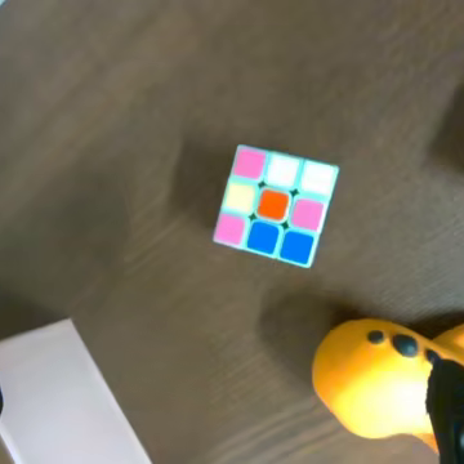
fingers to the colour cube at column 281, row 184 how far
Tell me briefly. It's 15.0 centimeters.
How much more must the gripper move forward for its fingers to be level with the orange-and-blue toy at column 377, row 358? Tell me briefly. About 9.1 centimeters.
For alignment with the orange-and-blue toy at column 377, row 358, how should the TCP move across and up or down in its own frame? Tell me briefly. Go 8.6 centimeters right and 7.3 centimeters down.
